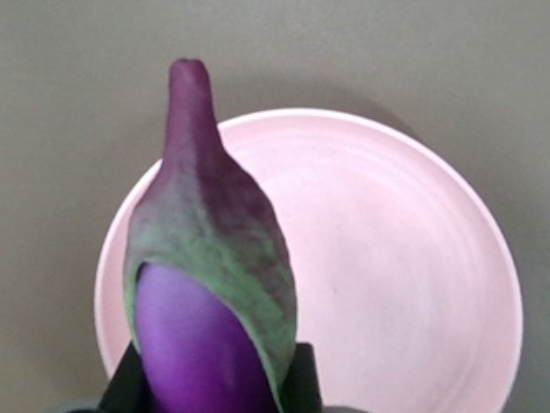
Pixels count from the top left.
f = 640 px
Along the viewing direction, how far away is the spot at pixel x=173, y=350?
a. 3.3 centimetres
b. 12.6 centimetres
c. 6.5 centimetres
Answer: b.
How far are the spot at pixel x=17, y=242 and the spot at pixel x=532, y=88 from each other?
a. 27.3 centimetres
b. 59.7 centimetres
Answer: a.
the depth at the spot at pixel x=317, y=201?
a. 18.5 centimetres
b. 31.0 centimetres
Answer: b.
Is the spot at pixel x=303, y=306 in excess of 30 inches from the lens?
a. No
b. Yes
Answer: a.
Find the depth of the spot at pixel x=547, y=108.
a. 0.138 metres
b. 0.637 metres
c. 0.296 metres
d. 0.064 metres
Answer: c.
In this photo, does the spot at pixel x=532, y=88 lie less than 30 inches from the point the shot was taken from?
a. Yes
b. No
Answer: a.
